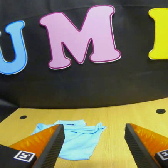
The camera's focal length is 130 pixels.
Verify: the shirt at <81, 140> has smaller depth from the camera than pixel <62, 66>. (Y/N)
Y
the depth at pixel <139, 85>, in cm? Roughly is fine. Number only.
63
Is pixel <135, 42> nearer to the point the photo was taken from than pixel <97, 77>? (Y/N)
Y
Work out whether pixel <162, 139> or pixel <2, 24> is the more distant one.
pixel <2, 24>
